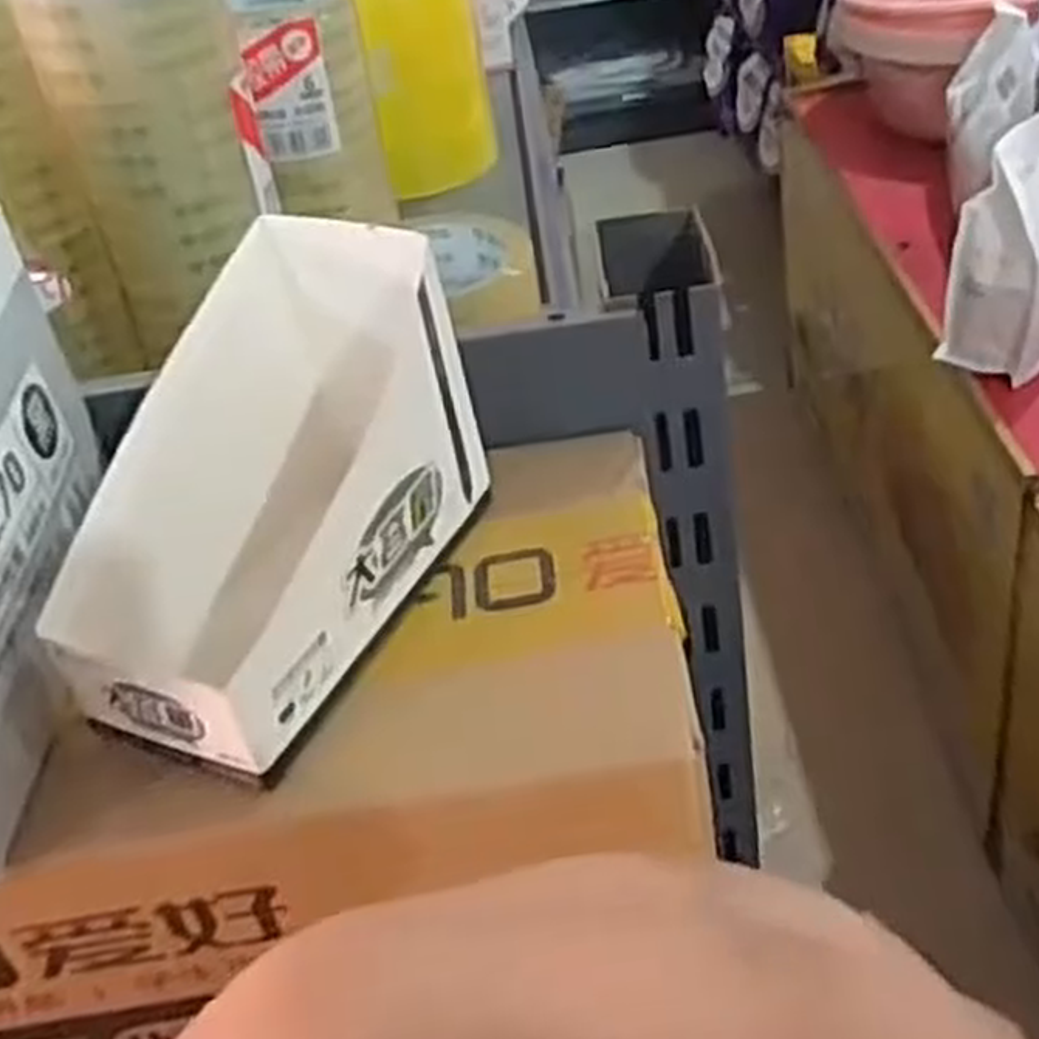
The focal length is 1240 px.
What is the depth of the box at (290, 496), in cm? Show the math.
Opposite edges: (426, 242), (118, 733)
Physical span ≈ 16.8 cm
Span in pixels = sqrt((426 - 118)^2 + (733 - 242)^2) = 580 px
Distance = focal length * physical span / span in pixels = 1240 * 16.8 / 580 = 35.9 cm
